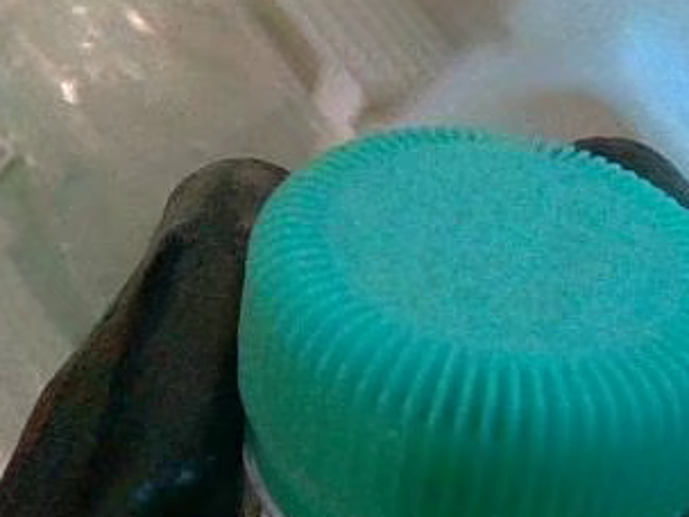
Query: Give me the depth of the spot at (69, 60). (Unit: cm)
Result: The camera is 53.3 cm from the spot at (69, 60).
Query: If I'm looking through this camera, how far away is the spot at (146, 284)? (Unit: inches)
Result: 2.7 in, roughly.
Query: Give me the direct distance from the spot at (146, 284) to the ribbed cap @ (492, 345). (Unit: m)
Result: Roughly 0.026 m in a straight line.
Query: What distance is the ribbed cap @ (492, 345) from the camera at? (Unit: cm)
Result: I'd estimate 5.7 cm.
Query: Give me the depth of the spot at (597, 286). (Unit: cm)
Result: I'd estimate 6.1 cm.
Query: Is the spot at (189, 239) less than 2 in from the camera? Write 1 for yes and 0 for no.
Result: 0
